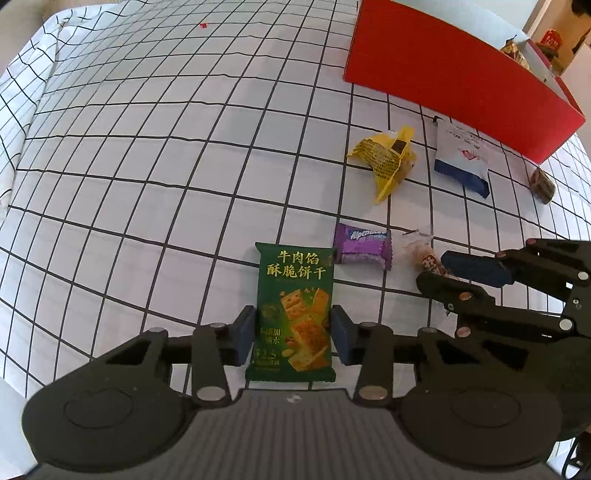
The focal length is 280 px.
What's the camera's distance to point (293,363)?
About 14.0 centimetres
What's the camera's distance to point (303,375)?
About 13.8 centimetres
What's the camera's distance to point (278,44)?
About 27.3 centimetres
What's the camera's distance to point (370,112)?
About 23.7 centimetres
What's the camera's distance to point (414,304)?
About 17.7 centimetres
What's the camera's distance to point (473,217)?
About 20.5 centimetres
